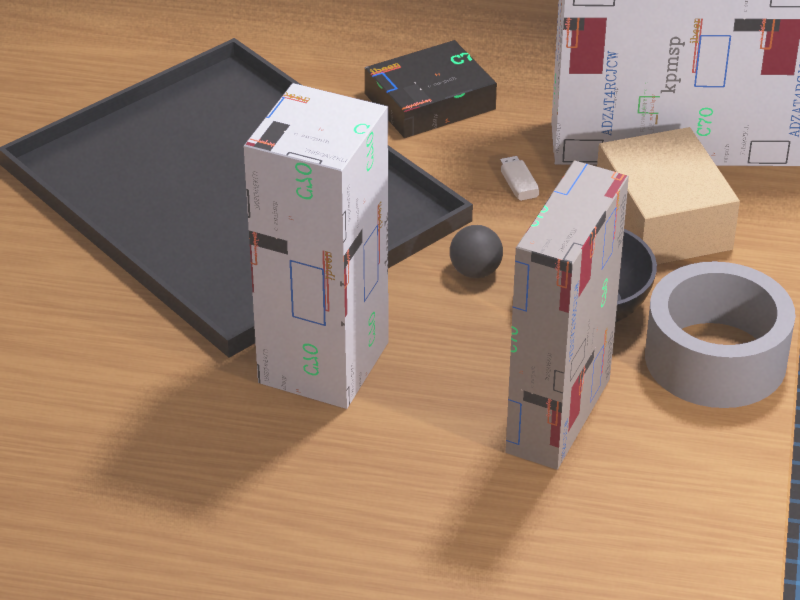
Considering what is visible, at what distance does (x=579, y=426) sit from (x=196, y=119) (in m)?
0.46

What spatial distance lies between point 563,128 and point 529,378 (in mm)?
331

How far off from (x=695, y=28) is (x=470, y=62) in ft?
0.72

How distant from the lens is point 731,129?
1.62 metres

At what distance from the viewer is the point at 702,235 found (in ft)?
5.08

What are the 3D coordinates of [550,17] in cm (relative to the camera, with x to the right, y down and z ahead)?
(13.1, -24.6, 180.4)

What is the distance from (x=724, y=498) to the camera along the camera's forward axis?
1375 mm

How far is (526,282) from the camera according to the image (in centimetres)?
130.0

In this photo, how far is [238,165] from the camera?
64.60 inches

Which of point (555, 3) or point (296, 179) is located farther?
point (555, 3)

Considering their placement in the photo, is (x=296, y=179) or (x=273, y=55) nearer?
(x=296, y=179)

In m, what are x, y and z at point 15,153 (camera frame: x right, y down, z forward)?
(-0.305, -0.116, 1.645)

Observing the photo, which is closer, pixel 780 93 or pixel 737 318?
pixel 737 318

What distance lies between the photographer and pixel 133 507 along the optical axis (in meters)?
1.37

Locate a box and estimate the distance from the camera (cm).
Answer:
(673,194), 154.1 cm

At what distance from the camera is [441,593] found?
1313mm

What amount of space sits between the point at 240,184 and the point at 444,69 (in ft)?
0.67

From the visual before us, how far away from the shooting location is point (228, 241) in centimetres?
157.0
